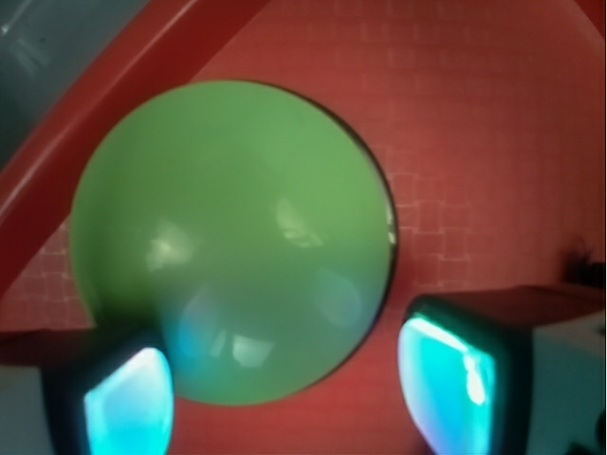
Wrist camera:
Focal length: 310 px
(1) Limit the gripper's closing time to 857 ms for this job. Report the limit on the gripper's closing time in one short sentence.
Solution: The gripper's closing time is limited to 857 ms.
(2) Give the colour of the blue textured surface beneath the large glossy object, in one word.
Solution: Red
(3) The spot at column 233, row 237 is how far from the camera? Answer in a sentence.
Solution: Seen from the camera, the spot at column 233, row 237 lies at a depth of 62 millimetres.
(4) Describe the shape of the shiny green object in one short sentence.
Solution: The shiny green object is round.
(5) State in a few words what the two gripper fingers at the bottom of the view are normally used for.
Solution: Grasping and holding objects
